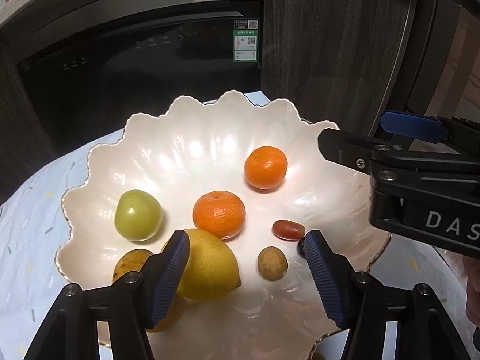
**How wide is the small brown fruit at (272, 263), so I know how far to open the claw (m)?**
about 0.024 m

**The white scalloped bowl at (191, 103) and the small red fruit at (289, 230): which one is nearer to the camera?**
the small red fruit

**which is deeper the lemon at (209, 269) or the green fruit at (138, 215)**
the green fruit

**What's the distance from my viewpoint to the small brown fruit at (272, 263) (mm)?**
about 166 mm

